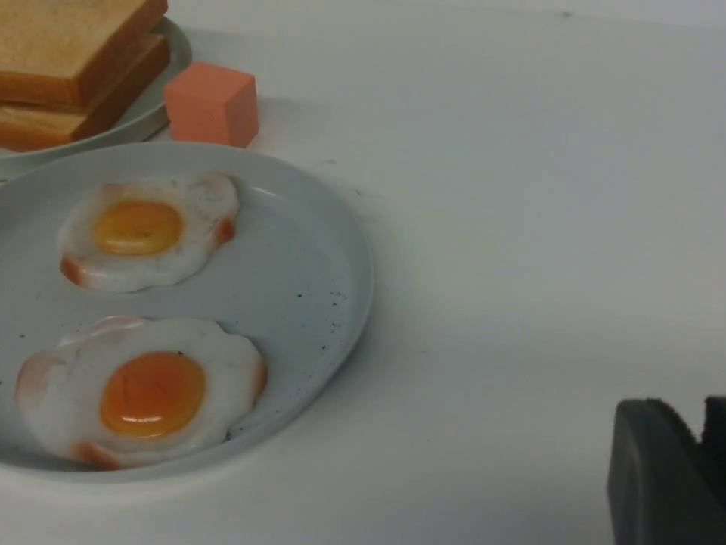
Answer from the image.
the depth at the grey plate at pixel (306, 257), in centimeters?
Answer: About 32.2 centimeters
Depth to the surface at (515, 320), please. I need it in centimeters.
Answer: About 30.1 centimeters
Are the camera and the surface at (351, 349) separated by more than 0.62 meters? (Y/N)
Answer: N
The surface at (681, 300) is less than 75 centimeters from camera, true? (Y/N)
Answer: Y
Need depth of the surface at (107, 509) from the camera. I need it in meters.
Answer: About 0.236 meters
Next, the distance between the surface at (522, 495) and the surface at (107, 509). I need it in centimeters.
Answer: About 14.3 centimeters
